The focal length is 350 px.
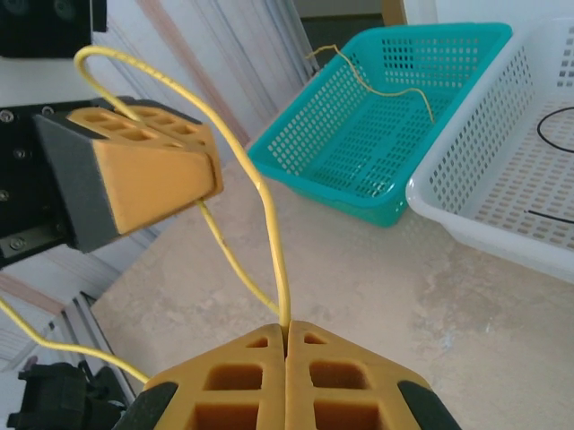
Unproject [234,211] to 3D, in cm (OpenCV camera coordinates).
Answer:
(-9.3, -0.2, 65.3)

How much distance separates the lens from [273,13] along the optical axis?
77.4 cm

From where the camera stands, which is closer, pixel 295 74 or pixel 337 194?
pixel 337 194

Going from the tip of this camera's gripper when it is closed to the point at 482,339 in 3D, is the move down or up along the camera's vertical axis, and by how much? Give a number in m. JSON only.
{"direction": "down", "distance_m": 0.097}

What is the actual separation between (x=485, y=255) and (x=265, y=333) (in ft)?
1.325

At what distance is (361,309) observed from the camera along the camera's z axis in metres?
0.435

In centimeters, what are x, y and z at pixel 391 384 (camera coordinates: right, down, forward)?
(1.9, 3.1, 6.2)

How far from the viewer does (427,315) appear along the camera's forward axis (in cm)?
39.7

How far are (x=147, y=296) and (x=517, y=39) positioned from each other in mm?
676

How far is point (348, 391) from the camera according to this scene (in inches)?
2.40

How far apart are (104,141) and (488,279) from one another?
0.409 meters

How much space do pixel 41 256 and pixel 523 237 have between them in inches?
28.96

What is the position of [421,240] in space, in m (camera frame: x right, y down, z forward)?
(0.177, 0.036, 0.456)

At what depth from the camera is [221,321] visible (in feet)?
1.690

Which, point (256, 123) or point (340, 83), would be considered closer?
point (340, 83)

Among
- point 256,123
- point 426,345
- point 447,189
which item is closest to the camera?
point 426,345

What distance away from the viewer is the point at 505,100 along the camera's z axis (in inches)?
17.99

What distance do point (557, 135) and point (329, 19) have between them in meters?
2.816

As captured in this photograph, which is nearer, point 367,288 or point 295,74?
point 367,288

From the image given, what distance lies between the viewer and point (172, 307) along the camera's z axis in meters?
0.575

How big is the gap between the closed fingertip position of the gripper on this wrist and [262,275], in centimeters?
44.6

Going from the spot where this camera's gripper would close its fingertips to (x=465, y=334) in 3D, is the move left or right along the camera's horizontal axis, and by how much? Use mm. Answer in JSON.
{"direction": "right", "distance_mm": 190}

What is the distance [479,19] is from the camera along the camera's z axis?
0.606 metres

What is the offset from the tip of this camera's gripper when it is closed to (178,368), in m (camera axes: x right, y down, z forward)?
(-0.022, -0.003, -0.025)

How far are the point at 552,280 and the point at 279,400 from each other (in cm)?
41.5

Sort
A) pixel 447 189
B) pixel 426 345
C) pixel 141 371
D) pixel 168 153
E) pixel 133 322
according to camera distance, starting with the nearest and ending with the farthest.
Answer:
pixel 168 153, pixel 426 345, pixel 447 189, pixel 141 371, pixel 133 322

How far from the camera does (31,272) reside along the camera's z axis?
0.640 metres
